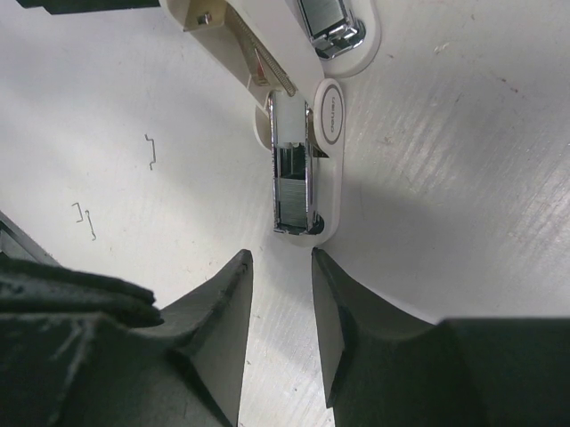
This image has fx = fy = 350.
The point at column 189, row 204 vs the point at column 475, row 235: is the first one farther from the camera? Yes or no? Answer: Yes.
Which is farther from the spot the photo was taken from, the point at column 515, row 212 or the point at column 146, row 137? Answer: The point at column 146, row 137.
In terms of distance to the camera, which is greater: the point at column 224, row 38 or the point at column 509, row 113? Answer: The point at column 509, row 113.
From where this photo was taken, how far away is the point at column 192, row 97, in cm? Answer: 17.0cm.
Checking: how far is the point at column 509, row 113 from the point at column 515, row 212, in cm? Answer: 3.2cm.
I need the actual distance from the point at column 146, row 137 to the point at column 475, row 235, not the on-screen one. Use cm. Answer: 16.7cm.
